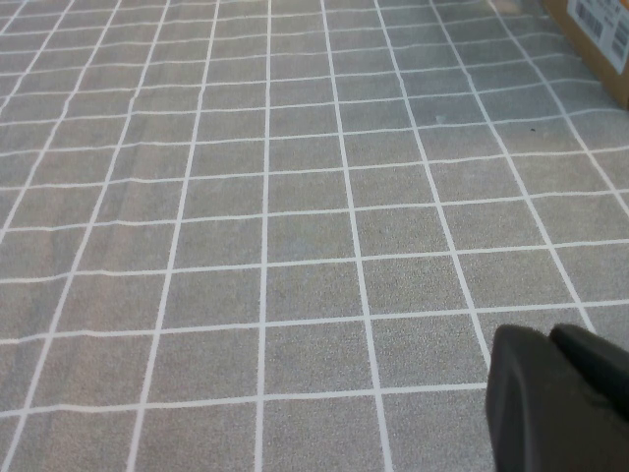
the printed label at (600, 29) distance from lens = 407 mm
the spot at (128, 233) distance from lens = 330 mm
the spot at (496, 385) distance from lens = 106 mm
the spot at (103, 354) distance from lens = 270 mm
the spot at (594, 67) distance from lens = 423 mm
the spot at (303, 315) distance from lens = 280 mm
